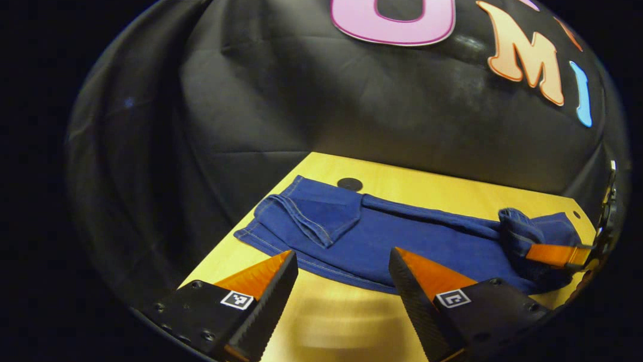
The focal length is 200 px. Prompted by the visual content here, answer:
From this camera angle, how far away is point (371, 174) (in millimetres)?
442

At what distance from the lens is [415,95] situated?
1.144ft

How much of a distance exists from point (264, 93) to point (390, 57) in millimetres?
323

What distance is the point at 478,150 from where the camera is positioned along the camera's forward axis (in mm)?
364

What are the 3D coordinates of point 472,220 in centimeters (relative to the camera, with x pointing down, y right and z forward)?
(8.3, 26.2, 25.4)

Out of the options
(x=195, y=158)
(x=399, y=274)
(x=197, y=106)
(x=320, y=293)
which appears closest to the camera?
(x=399, y=274)

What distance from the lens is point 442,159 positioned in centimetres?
42.0

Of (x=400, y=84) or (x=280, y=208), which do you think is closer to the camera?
(x=280, y=208)

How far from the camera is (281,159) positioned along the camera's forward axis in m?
0.53

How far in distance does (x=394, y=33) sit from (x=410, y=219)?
0.43 metres

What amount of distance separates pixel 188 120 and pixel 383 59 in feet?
1.89

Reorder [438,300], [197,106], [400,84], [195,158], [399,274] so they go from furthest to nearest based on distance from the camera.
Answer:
[195,158], [197,106], [400,84], [399,274], [438,300]

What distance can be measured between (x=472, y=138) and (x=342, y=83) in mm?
356

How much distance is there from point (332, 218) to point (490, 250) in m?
0.27

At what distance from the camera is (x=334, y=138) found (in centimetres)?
48.2

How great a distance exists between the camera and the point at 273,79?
41.4 cm

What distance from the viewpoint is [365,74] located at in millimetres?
356

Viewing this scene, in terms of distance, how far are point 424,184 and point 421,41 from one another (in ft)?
1.25

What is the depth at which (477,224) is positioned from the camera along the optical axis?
0.803ft

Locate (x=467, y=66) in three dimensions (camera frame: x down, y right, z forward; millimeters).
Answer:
(-289, 314, 256)

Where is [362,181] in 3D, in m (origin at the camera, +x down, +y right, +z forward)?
(0.000, 0.091, 0.418)

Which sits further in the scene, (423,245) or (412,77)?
(412,77)
